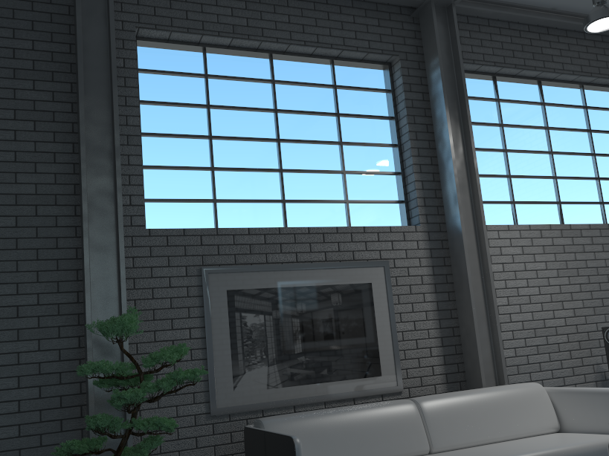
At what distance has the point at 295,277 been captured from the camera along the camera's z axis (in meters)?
4.85

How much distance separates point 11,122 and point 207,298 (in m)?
1.72

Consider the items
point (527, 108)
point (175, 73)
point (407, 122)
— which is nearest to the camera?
point (175, 73)

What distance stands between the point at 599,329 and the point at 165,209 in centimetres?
394

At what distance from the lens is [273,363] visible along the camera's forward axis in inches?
183

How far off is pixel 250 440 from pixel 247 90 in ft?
9.01

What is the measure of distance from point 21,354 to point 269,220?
6.46 ft

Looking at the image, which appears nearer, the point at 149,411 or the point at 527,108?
the point at 149,411

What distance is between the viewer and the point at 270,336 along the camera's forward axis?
4.69 m

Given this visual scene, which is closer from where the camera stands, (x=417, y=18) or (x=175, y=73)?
(x=175, y=73)

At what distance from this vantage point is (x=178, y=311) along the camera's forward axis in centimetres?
450

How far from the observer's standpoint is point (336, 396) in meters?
4.77

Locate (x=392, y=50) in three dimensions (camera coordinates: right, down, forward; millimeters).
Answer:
(757, -1521, 5641)

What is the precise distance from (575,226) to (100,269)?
13.8 ft

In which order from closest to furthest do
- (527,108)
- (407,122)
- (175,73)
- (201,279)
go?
(201,279), (175,73), (407,122), (527,108)

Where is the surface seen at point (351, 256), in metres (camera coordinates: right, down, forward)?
(0.36, 0.22, 5.08)

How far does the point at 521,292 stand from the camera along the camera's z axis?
18.4 ft

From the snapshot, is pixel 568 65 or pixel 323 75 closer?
pixel 323 75

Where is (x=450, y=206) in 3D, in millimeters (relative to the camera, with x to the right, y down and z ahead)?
(1175, -170, 5286)

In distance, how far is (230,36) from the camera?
509 centimetres

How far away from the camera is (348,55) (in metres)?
5.58

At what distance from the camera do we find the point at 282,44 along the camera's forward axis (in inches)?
208

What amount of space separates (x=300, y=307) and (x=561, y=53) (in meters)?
3.75
